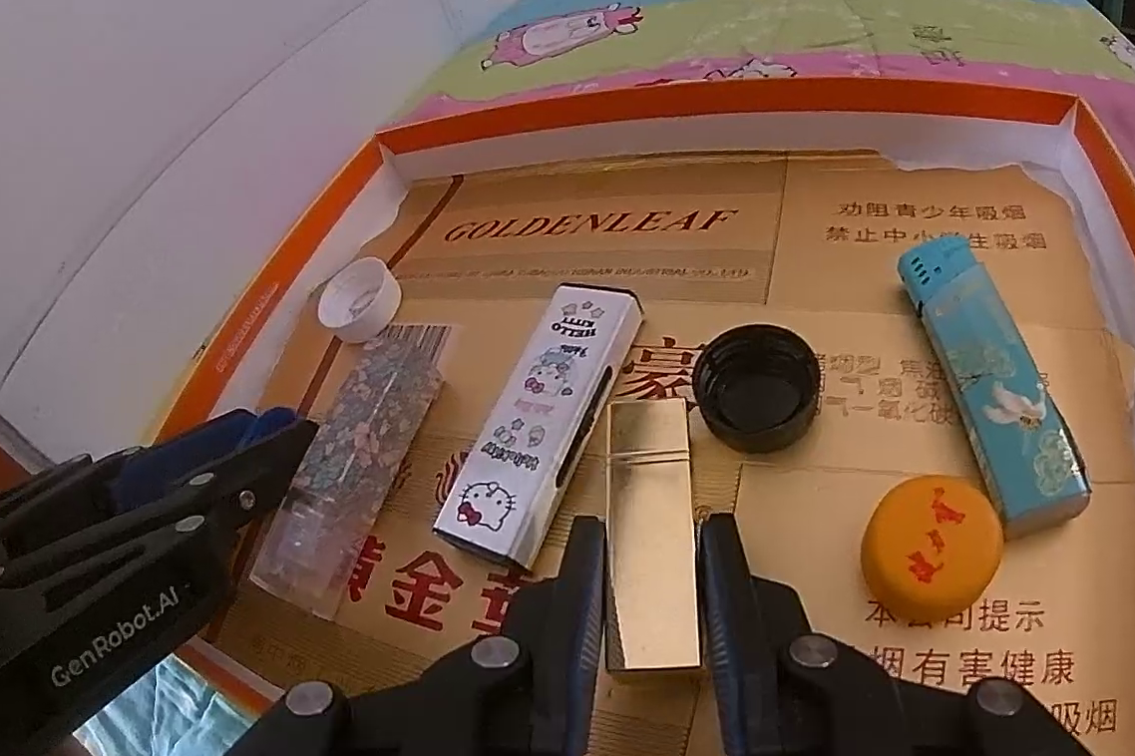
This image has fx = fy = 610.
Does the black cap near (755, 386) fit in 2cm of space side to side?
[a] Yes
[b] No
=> [b]
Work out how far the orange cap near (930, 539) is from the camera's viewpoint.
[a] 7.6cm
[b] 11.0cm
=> [b]
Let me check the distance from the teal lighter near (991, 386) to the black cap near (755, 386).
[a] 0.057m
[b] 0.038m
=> [a]
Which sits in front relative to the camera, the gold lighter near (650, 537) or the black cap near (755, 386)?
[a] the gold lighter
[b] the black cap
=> [a]
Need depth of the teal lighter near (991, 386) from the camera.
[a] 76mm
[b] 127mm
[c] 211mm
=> [b]
